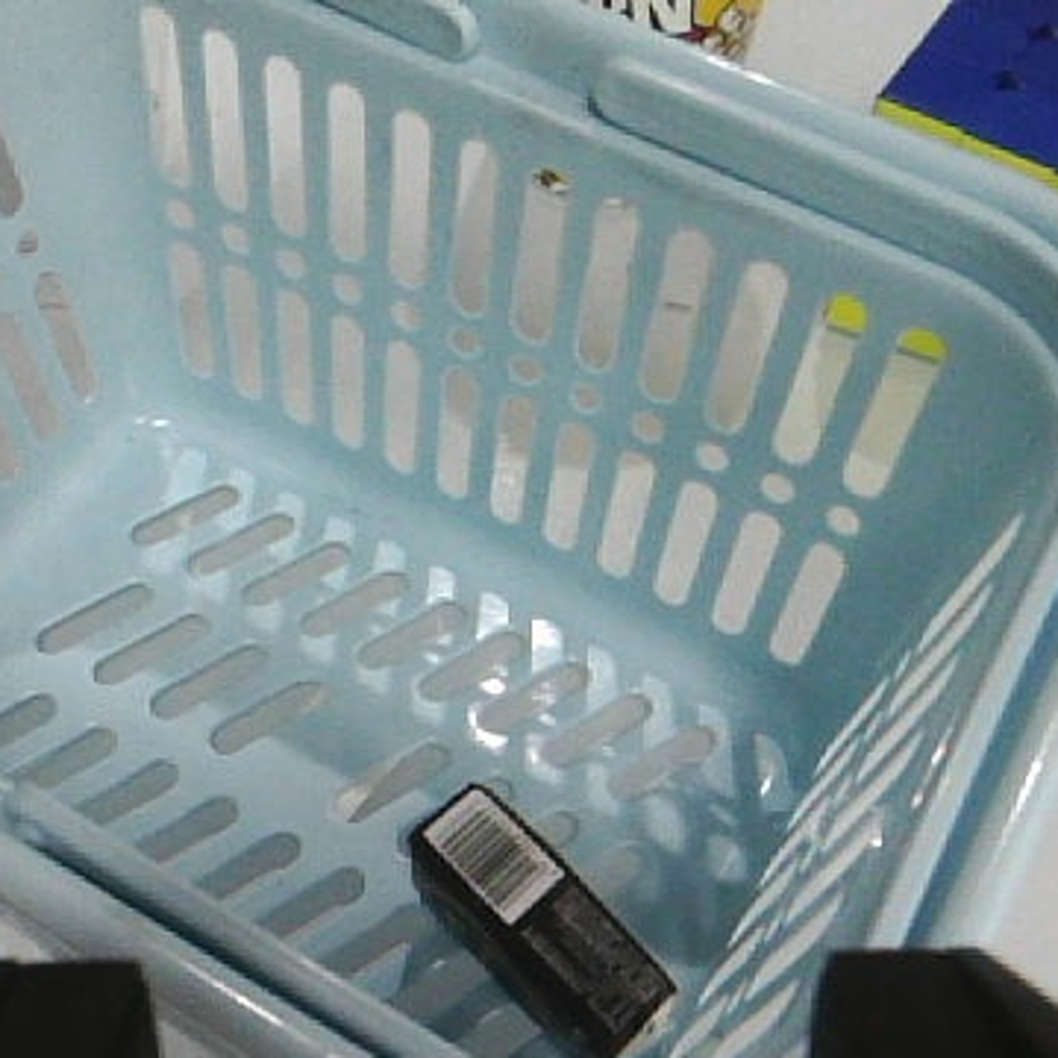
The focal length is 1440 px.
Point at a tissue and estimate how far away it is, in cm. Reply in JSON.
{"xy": [542, 921], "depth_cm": 34.8}
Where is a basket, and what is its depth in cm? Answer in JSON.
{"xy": [991, 886], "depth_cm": 22.2}
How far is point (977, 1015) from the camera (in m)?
0.103
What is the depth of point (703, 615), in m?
0.428
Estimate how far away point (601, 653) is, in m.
0.449
